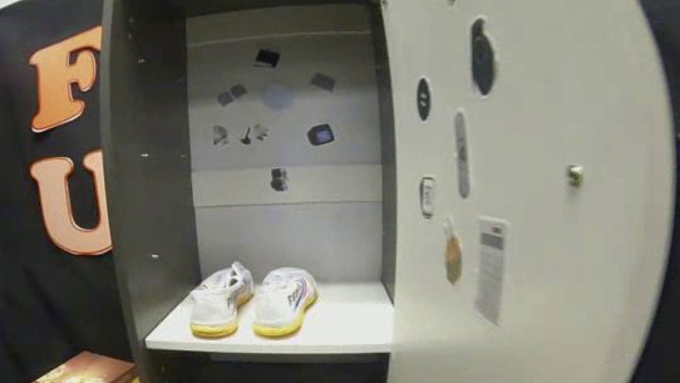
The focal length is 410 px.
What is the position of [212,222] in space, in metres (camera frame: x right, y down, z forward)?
(-0.234, 0.062, 0.732)

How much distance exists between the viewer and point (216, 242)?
73.7cm

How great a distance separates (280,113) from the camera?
0.718m

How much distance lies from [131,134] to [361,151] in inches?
15.41

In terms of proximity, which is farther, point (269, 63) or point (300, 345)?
point (269, 63)

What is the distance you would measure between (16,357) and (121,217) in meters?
0.790

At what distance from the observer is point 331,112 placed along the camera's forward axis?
71.9 cm

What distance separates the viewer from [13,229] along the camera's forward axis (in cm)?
75.6

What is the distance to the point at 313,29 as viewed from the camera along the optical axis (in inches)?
27.42

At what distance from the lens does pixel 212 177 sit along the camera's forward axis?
724 millimetres

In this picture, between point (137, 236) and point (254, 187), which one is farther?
point (254, 187)

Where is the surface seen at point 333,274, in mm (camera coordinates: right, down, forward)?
(-11, 175, 748)

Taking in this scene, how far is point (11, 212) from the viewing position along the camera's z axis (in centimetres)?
75.3

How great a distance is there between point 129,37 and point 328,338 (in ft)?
1.729

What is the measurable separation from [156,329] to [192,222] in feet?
0.873

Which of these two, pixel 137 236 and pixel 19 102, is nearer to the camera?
pixel 137 236

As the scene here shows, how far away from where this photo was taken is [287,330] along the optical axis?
1.602 feet

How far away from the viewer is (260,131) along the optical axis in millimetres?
720

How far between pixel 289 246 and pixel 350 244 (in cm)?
11.3

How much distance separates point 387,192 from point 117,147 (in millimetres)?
429

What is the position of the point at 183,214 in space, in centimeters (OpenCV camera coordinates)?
(-26.1, 3.8, 65.8)
